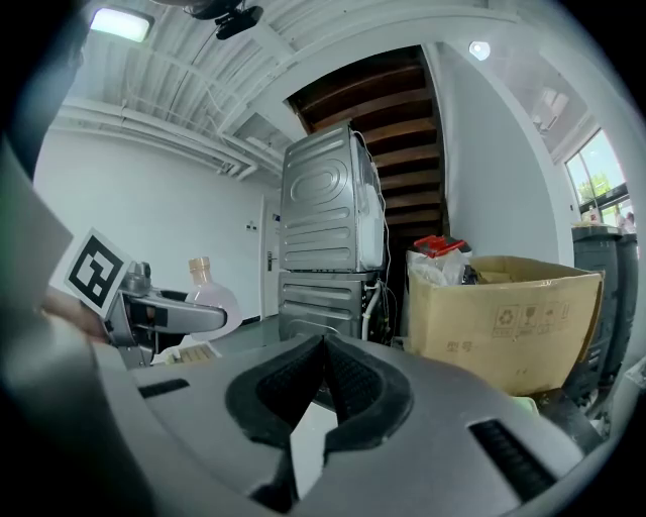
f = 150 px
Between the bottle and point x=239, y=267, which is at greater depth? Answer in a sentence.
Comparing the bottle with point x=239, y=267, the object at greater depth is point x=239, y=267.
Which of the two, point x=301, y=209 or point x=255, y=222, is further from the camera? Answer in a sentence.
Between point x=301, y=209 and point x=255, y=222, the greater distance from the camera belongs to point x=255, y=222.
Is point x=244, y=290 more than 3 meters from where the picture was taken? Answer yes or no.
No.
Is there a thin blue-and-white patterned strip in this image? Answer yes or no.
No.
